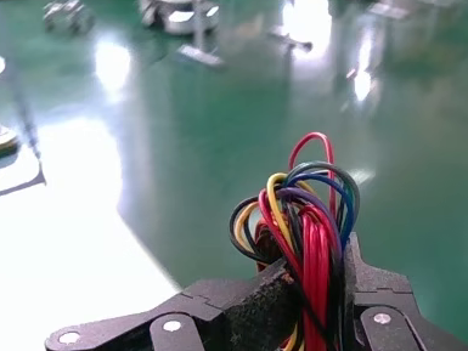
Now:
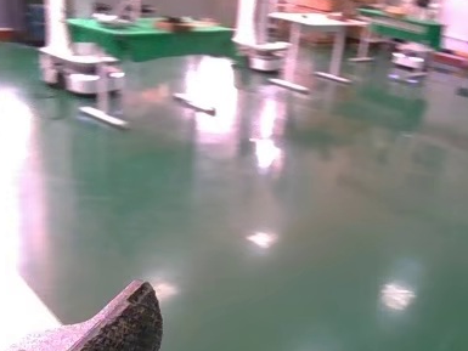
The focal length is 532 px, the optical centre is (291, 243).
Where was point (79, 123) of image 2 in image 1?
[177, 63]
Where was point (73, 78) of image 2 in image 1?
[170, 18]
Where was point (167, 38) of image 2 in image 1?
out of view
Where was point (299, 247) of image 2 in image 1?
[397, 187]
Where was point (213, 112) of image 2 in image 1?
[308, 45]
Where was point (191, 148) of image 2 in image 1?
[287, 85]
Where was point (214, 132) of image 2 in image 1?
[309, 68]
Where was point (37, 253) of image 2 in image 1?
[141, 195]
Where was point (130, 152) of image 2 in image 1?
[226, 92]
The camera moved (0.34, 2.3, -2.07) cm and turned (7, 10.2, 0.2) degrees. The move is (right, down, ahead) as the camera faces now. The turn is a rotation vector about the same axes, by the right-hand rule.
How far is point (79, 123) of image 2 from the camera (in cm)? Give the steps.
Match in image 1: (177, 63)
Lens distortion: small
Without the rotation = (177, 63) rotated by (-7, -10.2, -0.2) degrees = (78, 126)
Shift in y = 126 - 123 = 3 px, too small to triangulate
Depth: about 327.6 cm
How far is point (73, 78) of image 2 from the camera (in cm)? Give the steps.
Match in image 1: (170, 18)
Lens distortion: small
Without the rotation = (170, 18) rotated by (-7, -10.2, -0.2) degrees = (72, 81)
Shift in y = 81 - 78 = 3 px, too small to triangulate
Depth: about 362.4 cm
